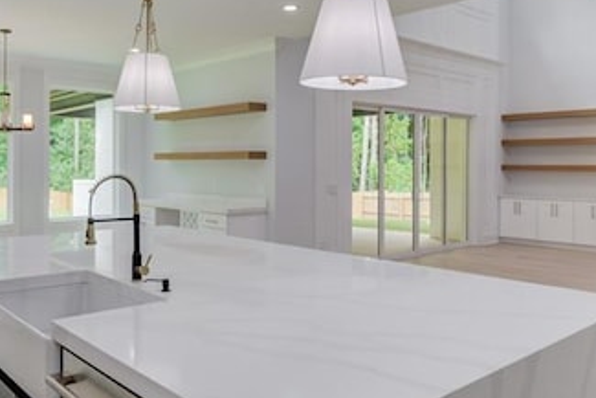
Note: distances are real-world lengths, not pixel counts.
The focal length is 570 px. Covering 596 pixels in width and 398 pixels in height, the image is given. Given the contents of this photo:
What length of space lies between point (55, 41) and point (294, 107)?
278 centimetres

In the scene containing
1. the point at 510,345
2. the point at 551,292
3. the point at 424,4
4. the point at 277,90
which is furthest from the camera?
the point at 277,90

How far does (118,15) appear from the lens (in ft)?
16.3

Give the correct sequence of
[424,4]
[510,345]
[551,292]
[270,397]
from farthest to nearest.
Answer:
[424,4], [551,292], [510,345], [270,397]

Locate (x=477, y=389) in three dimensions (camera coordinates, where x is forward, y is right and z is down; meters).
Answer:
(1.27, 0.38, 0.40)

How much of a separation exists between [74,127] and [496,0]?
6656 millimetres

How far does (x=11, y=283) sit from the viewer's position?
220 centimetres

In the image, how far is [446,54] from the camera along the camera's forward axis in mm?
8091

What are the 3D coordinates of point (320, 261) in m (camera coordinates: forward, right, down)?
(2.65, 0.09, 0.28)

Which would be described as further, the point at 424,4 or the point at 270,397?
the point at 424,4

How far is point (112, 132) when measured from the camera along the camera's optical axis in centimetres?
783

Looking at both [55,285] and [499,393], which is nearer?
[499,393]

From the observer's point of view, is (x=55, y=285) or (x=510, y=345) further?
(x=55, y=285)

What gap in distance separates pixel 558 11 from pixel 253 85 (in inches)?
214

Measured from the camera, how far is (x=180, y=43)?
6186 mm

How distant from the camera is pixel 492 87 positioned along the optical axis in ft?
30.1

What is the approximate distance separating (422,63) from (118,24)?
4283 millimetres

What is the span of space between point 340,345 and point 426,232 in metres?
7.08

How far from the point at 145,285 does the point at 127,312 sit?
0.36m

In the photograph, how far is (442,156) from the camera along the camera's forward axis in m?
8.57

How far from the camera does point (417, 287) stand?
2166 millimetres

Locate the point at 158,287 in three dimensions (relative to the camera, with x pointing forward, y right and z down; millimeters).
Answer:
(2068, -517, 320)

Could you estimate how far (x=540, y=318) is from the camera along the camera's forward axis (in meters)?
1.76
